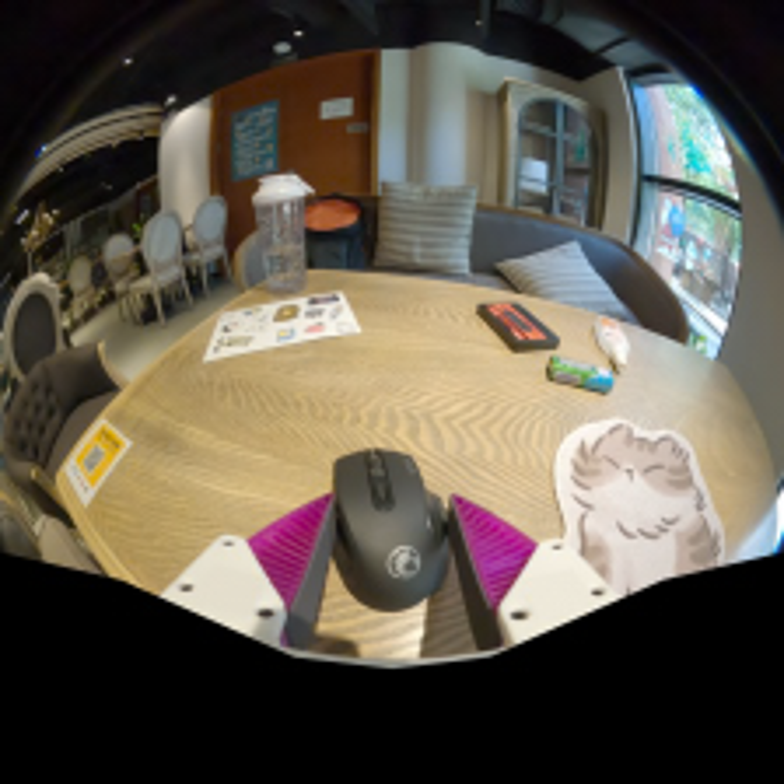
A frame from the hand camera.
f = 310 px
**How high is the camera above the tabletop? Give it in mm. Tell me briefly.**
The camera is at 196 millimetres.

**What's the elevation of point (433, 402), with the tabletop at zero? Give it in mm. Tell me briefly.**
It's 0 millimetres up.

